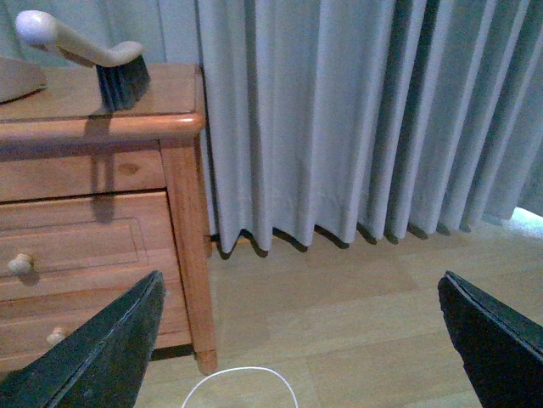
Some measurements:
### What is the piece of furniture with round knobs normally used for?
Storing things in drawers

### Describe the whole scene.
A brown wooden chest of drawers stands on the left, with a white-handled, dark-bristled brush sticking out over its top edge. Behind it a grey-blue curtain hangs almost to a pale beige floor, where a thin white curved line is visible at the bottom. Two black gripper fingers reach in from the lower left and right.

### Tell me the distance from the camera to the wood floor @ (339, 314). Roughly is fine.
818 millimetres

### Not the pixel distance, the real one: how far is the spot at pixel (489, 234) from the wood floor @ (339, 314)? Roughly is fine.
661 millimetres

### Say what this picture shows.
A wooden chest of drawers with a brush on top stands beside a long grey-blue curtain, with two black gripper fingers at the edges of the view.

